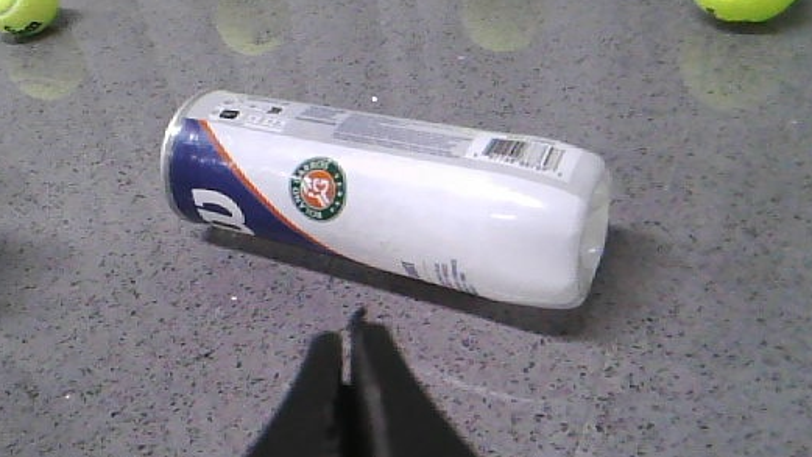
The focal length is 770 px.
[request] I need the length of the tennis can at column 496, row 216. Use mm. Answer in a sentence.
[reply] Along its longest axis, the tennis can at column 496, row 216 measures 211 millimeters.
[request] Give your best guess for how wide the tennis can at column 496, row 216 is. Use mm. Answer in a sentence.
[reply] The physical width of the tennis can at column 496, row 216 comes out to 69 millimeters.
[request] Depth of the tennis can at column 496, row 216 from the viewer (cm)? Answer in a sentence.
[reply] Seen from the camera, the tennis can at column 496, row 216 lies at a depth of 30.5 centimeters.
